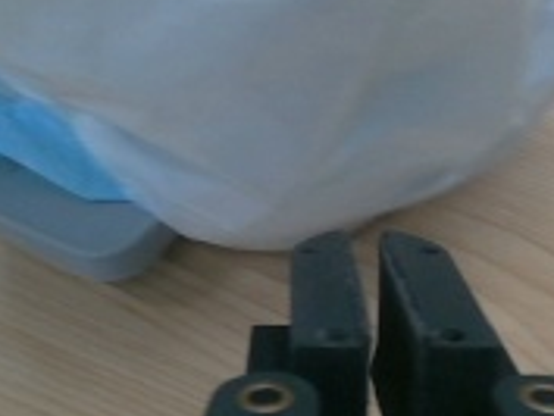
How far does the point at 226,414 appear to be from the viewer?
67mm

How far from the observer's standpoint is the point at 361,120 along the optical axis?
0.465 feet

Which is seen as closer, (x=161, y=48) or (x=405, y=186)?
(x=161, y=48)

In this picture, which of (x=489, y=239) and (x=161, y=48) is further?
(x=489, y=239)

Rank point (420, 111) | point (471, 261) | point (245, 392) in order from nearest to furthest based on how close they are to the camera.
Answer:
point (245, 392) < point (420, 111) < point (471, 261)

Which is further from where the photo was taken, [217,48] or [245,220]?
[245,220]

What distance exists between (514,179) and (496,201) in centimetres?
1.2

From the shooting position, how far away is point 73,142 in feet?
0.60

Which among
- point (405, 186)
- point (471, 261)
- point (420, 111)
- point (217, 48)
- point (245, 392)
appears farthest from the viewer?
point (471, 261)

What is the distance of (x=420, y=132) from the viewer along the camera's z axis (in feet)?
0.50

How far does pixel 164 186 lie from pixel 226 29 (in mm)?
53

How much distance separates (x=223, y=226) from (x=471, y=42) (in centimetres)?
7.1

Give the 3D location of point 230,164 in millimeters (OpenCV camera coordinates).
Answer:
(-10, -9, 147)

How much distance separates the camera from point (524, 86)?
15.7cm

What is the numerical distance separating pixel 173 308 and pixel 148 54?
92mm

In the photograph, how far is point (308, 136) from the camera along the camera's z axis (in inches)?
5.48

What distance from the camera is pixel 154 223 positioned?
0.18 m

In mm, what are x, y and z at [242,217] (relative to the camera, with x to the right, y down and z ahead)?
(-8, 2, 162)

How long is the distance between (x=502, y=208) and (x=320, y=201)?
7.8cm

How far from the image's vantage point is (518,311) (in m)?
0.18

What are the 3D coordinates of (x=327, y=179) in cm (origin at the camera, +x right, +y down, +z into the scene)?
(1.1, -0.6, 15.2)

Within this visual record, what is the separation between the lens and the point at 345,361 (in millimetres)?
76

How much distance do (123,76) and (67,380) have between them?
94 mm
